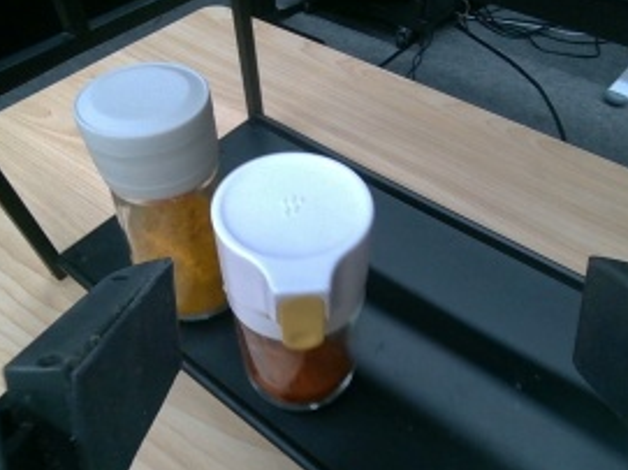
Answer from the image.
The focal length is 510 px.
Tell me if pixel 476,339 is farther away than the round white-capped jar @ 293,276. yep
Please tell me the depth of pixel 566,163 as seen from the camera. 41.0 centimeters
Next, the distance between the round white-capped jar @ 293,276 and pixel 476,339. 17.1 centimeters
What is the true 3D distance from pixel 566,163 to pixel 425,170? 11.9 centimeters
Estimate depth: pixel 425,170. 40.7 centimeters
